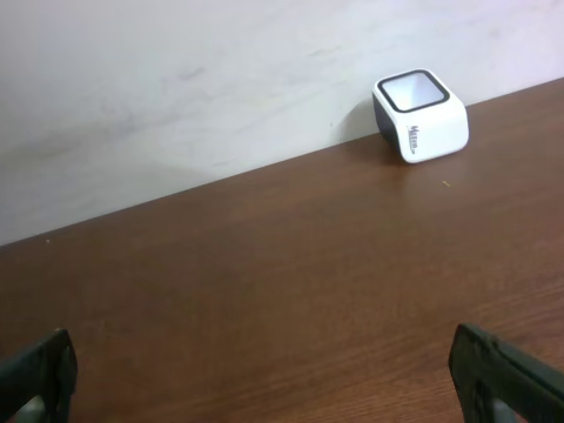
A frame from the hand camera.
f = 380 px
(1) What distance separates the point at (x=225, y=247) from the camera?
A. 18 inches B. 27 inches
Solution: A
(2) Out of the point at (x=32, y=46) and the point at (x=46, y=398), which one is the farther away?
A. the point at (x=32, y=46) B. the point at (x=46, y=398)
Solution: A
(3) I'd like the distance from the camera to the point at (x=72, y=264).
A. 20 inches B. 5 inches C. 10 inches
Solution: A
(4) Camera distance of the point at (x=113, y=304)?
A. 5 inches B. 9 inches C. 16 inches D. 3 inches
Solution: C
(5) Say the depth of the point at (x=206, y=397).
A. 11 inches B. 19 inches C. 31 inches D. 7 inches
Solution: A
(6) In this picture, how far from the camera is the point at (x=286, y=194)?
A. 39 inches B. 21 inches C. 11 inches D. 72 inches
Solution: B
(7) How much distance lies between the point at (x=225, y=247) and the point at (x=286, y=194), point to point?
A. 5 inches B. 10 inches
Solution: A
